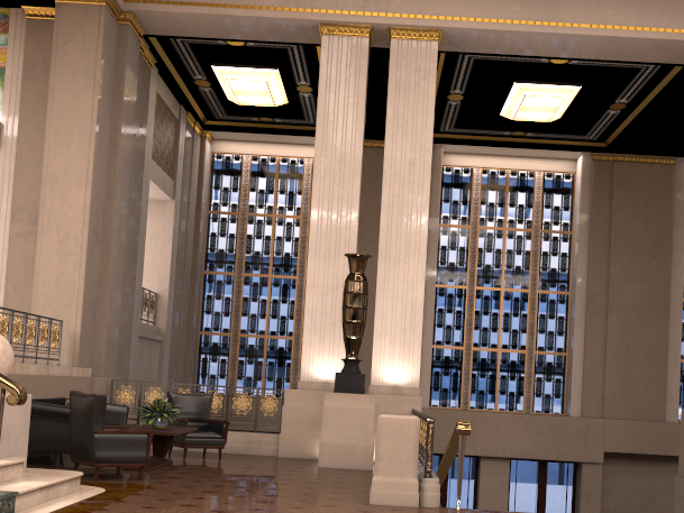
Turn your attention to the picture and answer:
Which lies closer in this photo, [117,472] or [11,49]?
[117,472]

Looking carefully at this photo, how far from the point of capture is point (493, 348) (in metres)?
21.4

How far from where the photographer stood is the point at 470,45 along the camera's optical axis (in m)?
15.3

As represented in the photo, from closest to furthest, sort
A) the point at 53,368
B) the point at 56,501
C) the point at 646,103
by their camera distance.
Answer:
the point at 56,501 → the point at 53,368 → the point at 646,103

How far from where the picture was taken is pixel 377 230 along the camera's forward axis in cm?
2121

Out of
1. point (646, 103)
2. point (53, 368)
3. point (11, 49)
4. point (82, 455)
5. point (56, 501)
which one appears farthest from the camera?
point (646, 103)

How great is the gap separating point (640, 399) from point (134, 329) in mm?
10679

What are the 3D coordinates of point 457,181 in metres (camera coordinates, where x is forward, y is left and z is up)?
(21.98, -2.56, 1.65)

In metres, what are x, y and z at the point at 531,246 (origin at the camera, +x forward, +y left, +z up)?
(21.71, -4.17, 0.22)

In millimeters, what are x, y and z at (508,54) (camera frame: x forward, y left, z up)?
(15604, -2592, 3134)

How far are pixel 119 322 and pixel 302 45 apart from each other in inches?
204

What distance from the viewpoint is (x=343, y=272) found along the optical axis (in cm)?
1437

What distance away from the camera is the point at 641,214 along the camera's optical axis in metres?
21.1

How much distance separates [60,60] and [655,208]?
12.8m

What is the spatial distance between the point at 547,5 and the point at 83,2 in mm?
6626

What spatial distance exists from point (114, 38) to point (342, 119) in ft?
11.6

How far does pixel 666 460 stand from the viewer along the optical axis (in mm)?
20675

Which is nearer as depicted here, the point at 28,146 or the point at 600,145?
the point at 28,146

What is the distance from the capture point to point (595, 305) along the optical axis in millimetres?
20896

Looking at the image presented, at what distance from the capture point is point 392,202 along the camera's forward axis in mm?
14491

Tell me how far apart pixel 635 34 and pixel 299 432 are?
753cm

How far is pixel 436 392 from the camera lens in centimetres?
2137

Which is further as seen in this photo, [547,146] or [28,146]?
[547,146]
